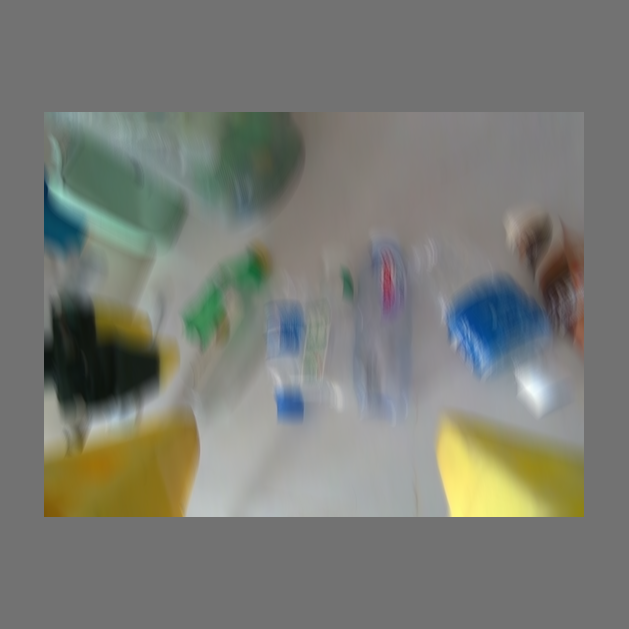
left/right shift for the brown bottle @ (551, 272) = Right: 17.9 centimeters
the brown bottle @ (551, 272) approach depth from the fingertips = 17.0 centimeters
